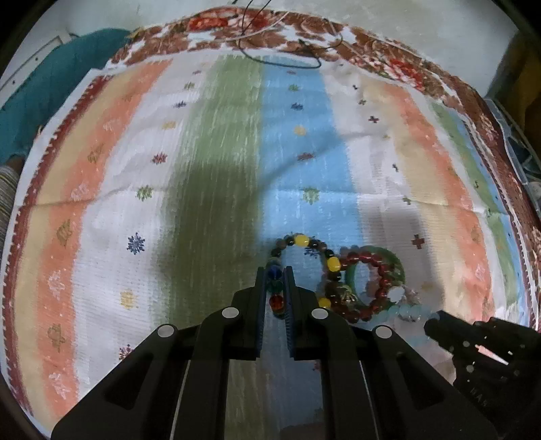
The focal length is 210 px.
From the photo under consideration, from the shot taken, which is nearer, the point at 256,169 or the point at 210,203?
the point at 210,203

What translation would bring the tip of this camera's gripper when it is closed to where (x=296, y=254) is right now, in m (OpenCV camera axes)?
(0.022, -0.005, 0.072)

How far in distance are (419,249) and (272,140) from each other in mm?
240

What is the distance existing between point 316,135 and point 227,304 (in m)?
0.25

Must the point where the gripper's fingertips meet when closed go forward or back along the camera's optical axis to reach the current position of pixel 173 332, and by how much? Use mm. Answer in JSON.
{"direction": "back", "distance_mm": 74}

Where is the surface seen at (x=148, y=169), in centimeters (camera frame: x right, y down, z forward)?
(-15.6, -6.7, 21.9)

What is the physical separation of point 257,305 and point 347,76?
1.668ft

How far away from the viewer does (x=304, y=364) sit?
0.520 feet

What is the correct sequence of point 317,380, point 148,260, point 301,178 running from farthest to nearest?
1. point 301,178
2. point 148,260
3. point 317,380

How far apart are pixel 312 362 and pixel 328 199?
0.17 m

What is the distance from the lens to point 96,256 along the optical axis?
0.17 m

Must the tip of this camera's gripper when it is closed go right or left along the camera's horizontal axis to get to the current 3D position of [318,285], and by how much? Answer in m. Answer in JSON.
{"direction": "right", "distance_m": 0.043}

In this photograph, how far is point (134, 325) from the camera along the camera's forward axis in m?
0.15

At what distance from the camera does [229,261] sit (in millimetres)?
191

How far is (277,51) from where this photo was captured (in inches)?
15.74

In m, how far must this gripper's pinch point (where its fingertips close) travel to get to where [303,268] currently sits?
0.07

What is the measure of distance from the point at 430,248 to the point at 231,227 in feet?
0.84

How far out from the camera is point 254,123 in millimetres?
269

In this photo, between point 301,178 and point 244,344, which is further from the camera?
point 301,178

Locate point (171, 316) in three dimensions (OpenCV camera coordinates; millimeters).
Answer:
(-93, 85, 159)

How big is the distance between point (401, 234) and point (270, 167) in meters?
0.18

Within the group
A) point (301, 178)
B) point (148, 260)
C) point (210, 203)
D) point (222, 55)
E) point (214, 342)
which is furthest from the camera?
point (222, 55)

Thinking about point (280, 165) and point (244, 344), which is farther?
point (280, 165)

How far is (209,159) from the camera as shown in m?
0.24

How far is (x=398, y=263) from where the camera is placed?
20.3cm

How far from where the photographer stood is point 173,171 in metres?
0.22

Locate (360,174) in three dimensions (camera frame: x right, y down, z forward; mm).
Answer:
(113, -64, 251)
